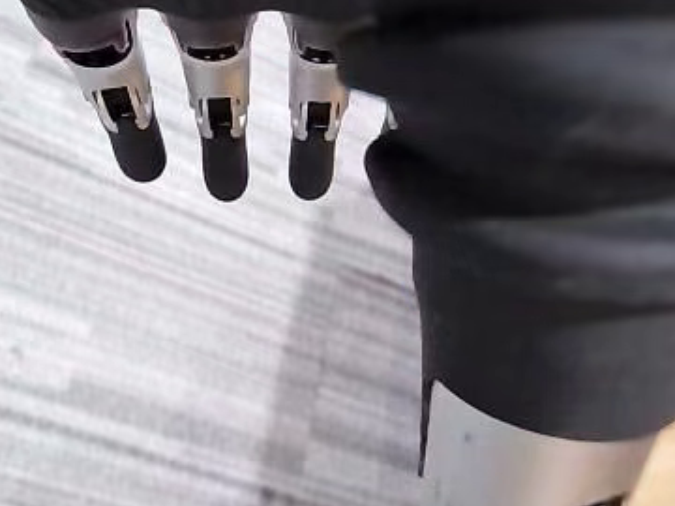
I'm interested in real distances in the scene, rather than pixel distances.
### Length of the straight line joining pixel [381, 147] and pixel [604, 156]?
28 mm or so.

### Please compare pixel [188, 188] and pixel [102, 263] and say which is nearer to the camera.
I'd say pixel [102, 263].

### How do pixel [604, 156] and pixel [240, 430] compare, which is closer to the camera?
Pixel [604, 156], I think.

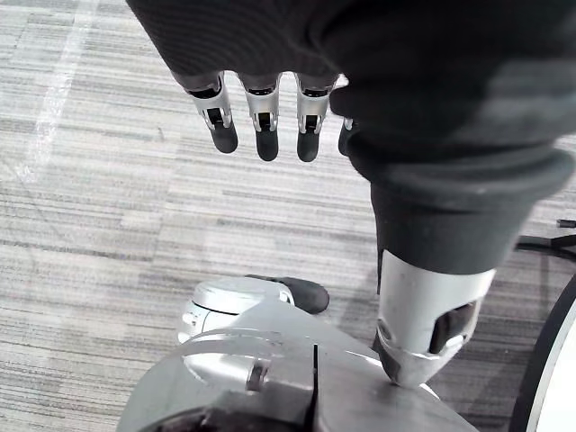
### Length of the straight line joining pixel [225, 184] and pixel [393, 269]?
559 mm or so.

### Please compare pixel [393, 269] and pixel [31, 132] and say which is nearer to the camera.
I'd say pixel [393, 269].

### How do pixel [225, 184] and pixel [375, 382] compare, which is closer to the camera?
Pixel [375, 382], I think.

